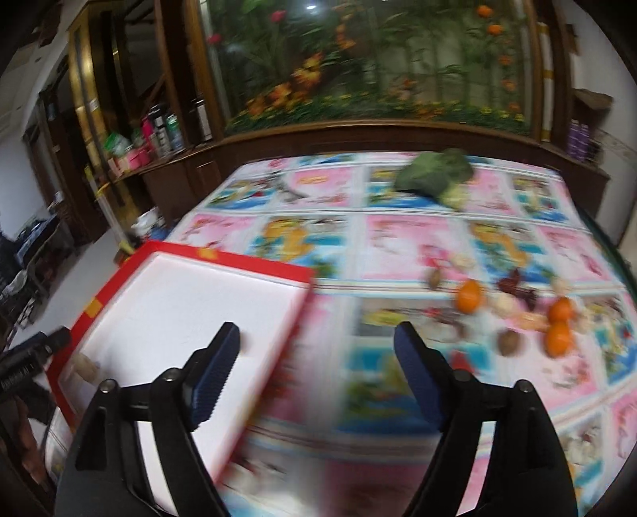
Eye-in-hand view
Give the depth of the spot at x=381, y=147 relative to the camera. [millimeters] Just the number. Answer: 1023
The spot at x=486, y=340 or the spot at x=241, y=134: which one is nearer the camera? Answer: spot at x=486, y=340
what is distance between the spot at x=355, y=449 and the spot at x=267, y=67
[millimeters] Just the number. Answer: 1372
